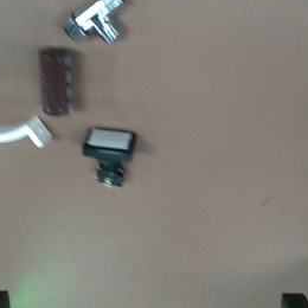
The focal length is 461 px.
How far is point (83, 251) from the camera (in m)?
0.56
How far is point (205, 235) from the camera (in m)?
0.53
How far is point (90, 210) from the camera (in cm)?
53.0
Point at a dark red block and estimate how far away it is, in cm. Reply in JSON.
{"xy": [58, 81], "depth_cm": 43.1}
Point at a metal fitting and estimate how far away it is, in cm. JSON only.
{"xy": [99, 17], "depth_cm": 40.1}
